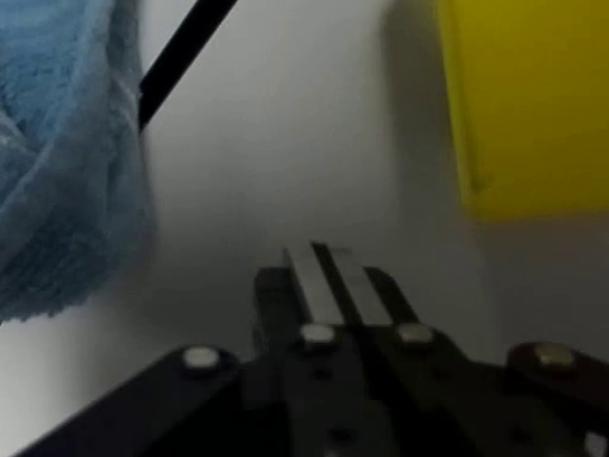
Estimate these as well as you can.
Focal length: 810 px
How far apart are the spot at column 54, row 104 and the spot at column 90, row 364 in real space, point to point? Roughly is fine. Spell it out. four inches
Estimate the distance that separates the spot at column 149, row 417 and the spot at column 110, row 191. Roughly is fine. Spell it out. two inches
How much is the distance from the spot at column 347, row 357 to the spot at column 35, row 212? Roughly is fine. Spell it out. two inches
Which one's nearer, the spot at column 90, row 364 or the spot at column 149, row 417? the spot at column 149, row 417
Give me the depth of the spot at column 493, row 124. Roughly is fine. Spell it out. six inches
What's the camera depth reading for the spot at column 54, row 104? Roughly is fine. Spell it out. six inches
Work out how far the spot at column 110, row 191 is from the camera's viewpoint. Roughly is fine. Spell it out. six inches
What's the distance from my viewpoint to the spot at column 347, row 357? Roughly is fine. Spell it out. five inches
